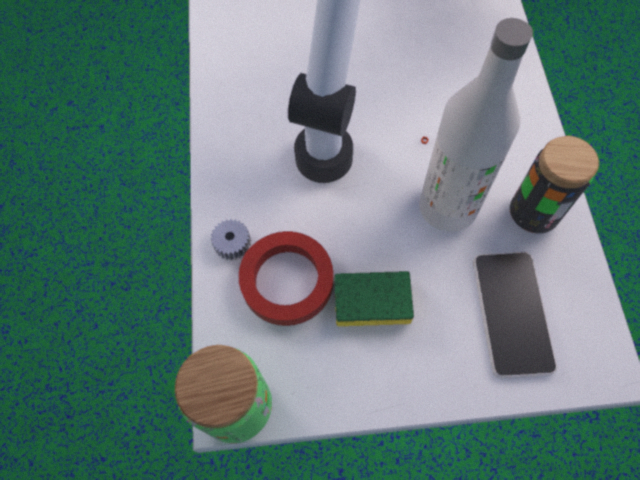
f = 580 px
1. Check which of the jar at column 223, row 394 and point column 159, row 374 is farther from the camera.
Point column 159, row 374.
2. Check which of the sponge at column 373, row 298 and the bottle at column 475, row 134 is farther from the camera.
The sponge.
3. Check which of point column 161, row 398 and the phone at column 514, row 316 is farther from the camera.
Point column 161, row 398.
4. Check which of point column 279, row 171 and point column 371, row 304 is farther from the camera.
Point column 279, row 171.
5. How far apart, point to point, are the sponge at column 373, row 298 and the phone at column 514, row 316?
16.5 centimetres.
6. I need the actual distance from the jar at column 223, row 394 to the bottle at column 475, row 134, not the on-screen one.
33.9 centimetres.
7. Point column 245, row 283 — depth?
68.5 centimetres.
